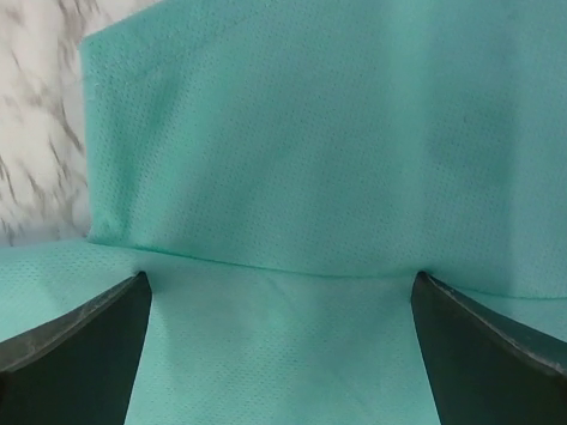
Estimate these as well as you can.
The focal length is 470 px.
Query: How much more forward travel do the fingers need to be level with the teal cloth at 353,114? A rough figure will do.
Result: 0.04 meters
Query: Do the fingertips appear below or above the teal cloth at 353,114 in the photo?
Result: below
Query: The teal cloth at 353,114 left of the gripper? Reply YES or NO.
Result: NO
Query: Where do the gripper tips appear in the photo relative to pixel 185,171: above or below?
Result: below
